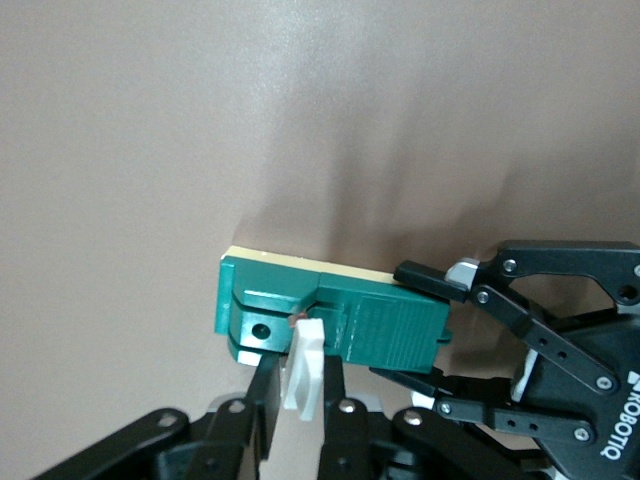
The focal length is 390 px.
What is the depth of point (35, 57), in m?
0.195
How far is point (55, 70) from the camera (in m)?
0.196
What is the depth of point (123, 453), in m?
0.097
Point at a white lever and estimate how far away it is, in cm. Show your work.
Position in the image: (305, 365)
Edge pixels: (295, 410), (317, 318)
Apparent size = √((317 - 295)² + (410 - 318)²) = 95 px
Actual size ≈ 3.8 cm
Distance = focal length · actual size / apparent size = 390 · 3.8 / 95 = 15.6 cm
